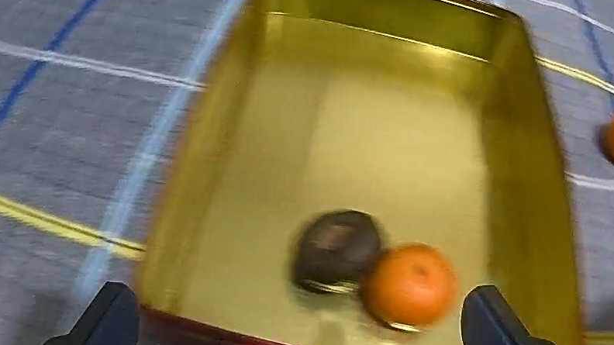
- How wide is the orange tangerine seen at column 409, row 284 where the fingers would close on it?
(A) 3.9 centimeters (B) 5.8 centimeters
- (A)
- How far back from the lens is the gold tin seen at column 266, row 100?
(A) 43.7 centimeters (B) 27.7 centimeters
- (B)
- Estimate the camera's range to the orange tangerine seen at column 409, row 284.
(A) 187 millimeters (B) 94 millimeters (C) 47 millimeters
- (A)
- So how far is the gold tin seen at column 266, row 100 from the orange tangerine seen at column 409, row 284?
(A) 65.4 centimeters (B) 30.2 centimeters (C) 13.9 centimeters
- (C)
